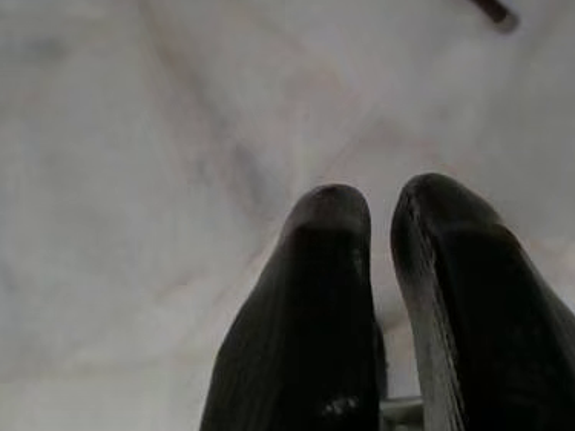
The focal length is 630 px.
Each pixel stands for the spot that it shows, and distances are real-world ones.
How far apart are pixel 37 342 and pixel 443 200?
27.67 inches

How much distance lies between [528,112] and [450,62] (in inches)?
4.28

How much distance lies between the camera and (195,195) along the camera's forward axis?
0.71m

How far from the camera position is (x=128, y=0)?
2.422ft

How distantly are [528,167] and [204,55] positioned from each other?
0.40 meters

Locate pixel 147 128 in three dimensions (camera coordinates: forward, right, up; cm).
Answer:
(71.6, -15.7, 10.1)

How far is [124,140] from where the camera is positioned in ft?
2.35

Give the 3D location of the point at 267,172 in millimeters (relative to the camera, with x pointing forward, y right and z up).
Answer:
(704, -21, 50)

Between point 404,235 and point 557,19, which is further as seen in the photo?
point 557,19

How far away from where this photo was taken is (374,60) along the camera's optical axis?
70.9cm

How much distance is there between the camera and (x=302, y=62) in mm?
713

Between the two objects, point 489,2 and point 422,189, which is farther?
point 489,2

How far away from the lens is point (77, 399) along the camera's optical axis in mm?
700

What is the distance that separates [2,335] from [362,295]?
0.72 m

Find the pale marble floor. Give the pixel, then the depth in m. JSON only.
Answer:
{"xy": [75, 146], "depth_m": 0.720}

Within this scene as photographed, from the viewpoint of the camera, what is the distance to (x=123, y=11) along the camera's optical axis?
2.417 ft

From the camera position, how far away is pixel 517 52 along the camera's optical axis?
71.0 cm

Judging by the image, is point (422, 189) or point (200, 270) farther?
point (200, 270)
